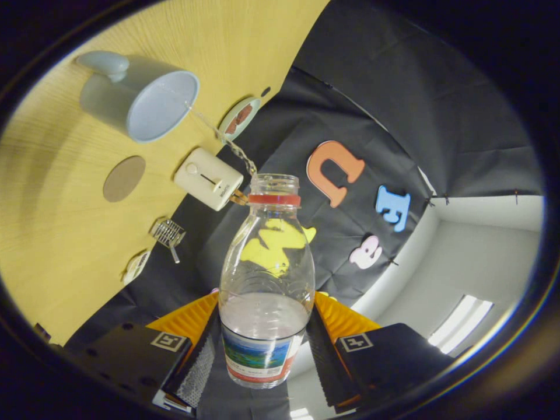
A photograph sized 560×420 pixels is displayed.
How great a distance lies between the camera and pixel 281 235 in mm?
98

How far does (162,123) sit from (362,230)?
3.829 feet

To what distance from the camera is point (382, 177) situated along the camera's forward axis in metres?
1.07

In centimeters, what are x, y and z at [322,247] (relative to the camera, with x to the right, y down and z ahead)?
(24.3, 23.6, 103.9)

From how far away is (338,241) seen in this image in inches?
41.84

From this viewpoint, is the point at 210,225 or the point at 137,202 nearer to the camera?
the point at 137,202

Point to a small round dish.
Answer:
[239, 118]

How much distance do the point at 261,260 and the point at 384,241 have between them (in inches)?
52.19

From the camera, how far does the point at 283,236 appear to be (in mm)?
98

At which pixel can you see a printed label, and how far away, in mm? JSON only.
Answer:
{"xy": [261, 354], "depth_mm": 84}

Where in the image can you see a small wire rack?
(168, 233)

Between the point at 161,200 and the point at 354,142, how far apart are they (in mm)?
994

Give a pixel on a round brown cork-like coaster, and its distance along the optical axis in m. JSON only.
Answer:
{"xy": [124, 178], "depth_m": 0.256}

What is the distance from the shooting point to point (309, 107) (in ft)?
2.83

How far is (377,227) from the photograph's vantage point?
1.13 meters

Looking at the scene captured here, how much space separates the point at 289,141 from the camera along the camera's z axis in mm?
870

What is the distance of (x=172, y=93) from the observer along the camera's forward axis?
0.11m

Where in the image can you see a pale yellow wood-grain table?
[60, 233]

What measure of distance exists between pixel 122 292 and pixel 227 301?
122.7cm

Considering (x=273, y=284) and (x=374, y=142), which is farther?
(x=374, y=142)

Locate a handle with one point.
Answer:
[106, 63]

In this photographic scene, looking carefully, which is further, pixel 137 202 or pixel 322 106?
pixel 322 106

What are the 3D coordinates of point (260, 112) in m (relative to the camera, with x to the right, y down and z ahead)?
(-0.084, -0.541, 0.815)
